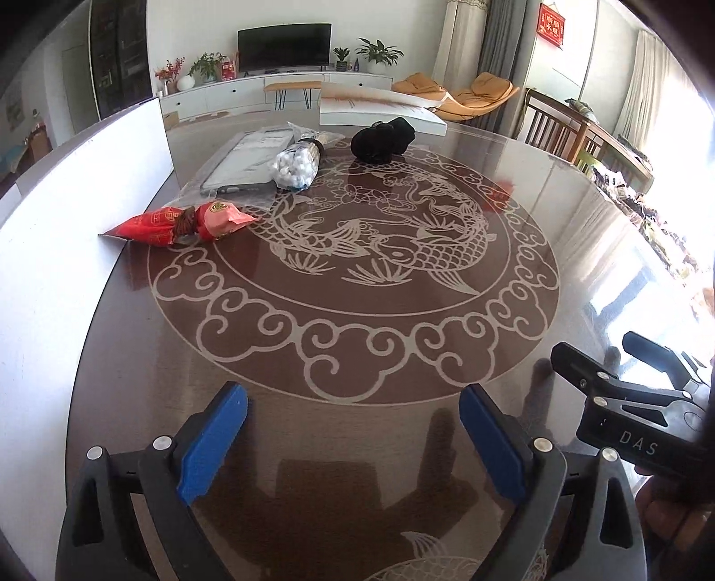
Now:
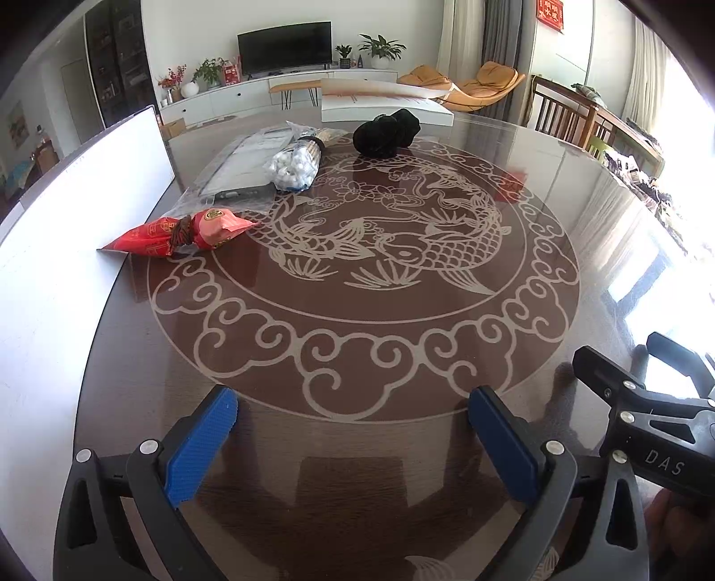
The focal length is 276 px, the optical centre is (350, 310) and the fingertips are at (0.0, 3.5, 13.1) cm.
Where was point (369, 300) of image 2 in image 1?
[365, 294]
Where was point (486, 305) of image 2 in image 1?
[472, 304]
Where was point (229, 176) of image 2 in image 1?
[231, 171]
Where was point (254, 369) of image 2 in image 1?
[256, 354]
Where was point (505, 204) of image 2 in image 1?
[492, 213]
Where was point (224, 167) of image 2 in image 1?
[225, 163]
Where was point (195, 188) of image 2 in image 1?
[196, 181]
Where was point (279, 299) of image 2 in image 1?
[279, 290]
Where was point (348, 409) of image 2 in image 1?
[346, 393]
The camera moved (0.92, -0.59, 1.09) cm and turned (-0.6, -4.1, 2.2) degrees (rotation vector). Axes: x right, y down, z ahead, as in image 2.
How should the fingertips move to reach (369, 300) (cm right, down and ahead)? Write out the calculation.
Same point in image 1: (365, 294)
Lens distortion: small
Corrected for the turn = (365, 294) rotated by (0.6, 4.1, -2.2) degrees = (384, 290)
Parallax in x = 384 - 369 = 15 px
Pixels from centre = 384 - 350 = 34 px
Depth = (focal length * move right - pixels from centre * move ahead) / parallax = (276 * 0.92 - 34 * 1.09) / 15 = (253.92 - 37.06) / 15 = 216.86 / 15 = 14.5 cm
Right of the camera = (x - centre x) * depth / focal length = (369 - 350) * 14.5 / 276 = 1.0 cm
Down from the camera = (y - centre y) * depth / focal length = (300 - 310) * 14.5 / 276 = -0.5 cm
From the fingertips = (right, down, depth) - fingertips = (1.0, -0.5, 14.5) - (0.0, 3.5, 13.1) = (1.0, -4.0, 1.4) cm
Between the fingers? no
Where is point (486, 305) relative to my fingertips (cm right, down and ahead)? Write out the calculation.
Same point in image 1: (472, 304)
Lens distortion: too large to triangulate
Depth ~ 14.4 cm
Right of the camera ~ 7.8 cm
Down from the camera ~ -0.3 cm
From the fingertips = (right, down, depth) - fingertips = (7.8, -0.3, 14.4) - (0.0, 3.5, 13.1) = (7.8, -3.8, 1.3) cm
Between the fingers? no
